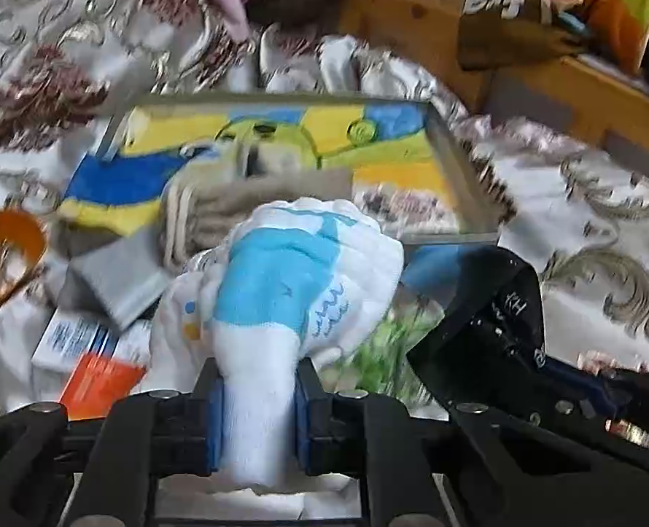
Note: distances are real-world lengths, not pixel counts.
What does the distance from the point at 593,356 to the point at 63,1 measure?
739 millimetres

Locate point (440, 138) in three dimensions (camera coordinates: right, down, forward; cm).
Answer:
(12.8, -13.4, 57.5)

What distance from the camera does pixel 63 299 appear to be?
319 millimetres

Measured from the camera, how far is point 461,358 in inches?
8.21

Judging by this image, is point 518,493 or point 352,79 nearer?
point 518,493

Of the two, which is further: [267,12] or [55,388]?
[267,12]

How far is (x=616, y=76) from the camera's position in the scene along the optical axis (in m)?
0.551

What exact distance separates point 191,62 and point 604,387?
2.221ft

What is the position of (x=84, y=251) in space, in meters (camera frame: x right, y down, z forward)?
(-0.188, -0.009, 0.399)

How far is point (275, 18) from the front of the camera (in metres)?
0.853

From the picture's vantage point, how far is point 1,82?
0.502 m

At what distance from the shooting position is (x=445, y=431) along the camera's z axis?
0.315 feet

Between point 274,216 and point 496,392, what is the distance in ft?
0.353

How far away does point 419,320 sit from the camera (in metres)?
0.339

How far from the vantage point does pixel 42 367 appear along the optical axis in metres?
0.287

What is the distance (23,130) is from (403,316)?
0.462m

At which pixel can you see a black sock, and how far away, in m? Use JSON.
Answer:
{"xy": [493, 313], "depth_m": 0.209}

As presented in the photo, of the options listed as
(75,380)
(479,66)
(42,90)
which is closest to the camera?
(75,380)
